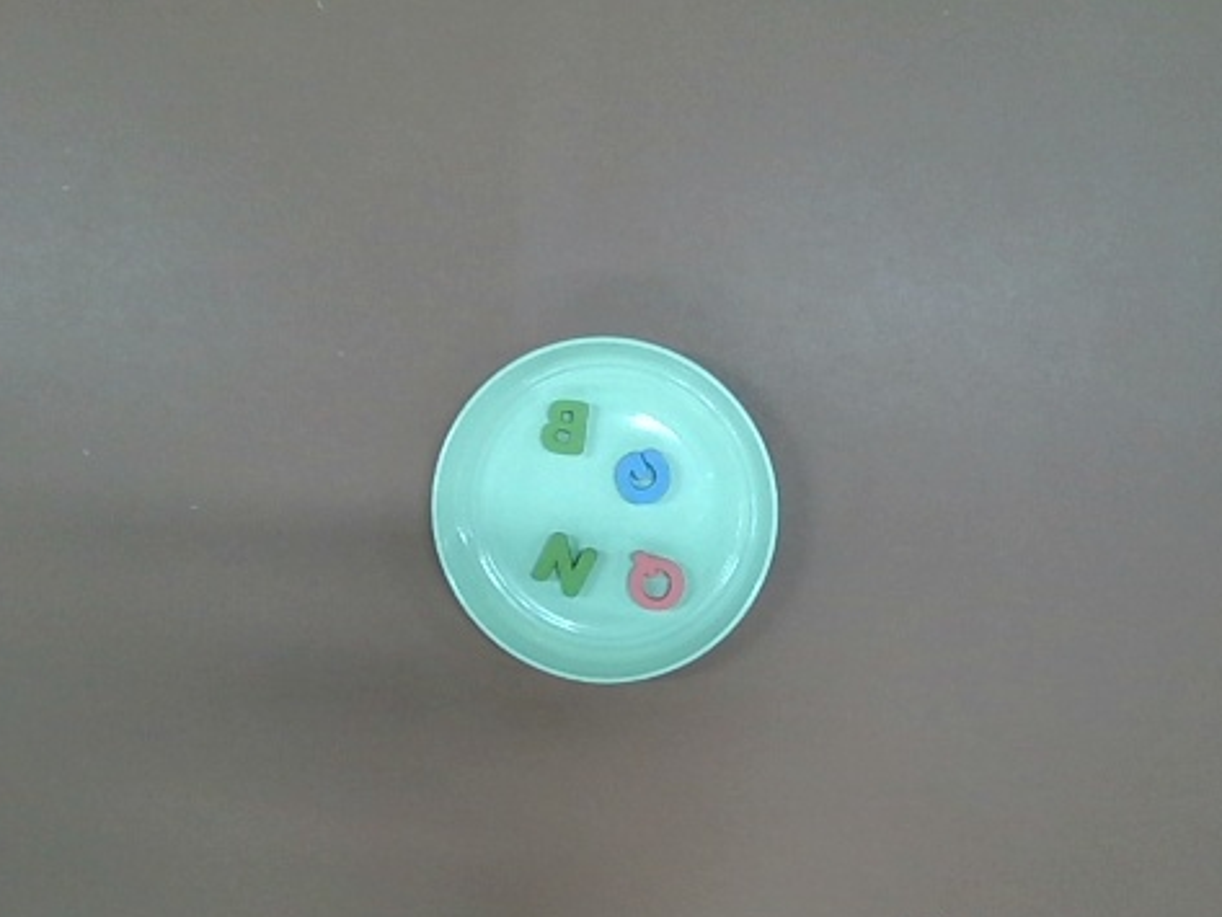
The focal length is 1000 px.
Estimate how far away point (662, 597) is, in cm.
59.6
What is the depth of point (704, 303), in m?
0.572
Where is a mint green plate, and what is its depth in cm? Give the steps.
Location: (605, 479)
Edge pixels: (432, 511), (776, 511)
Span in pixels = 776 - 432 = 344 px
Physical span ≈ 19.7 cm
Distance from the camera = focal length × physical span / span in pixels = 1000 × 19.7 / 344 = 57.3 cm
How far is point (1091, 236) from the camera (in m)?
0.553
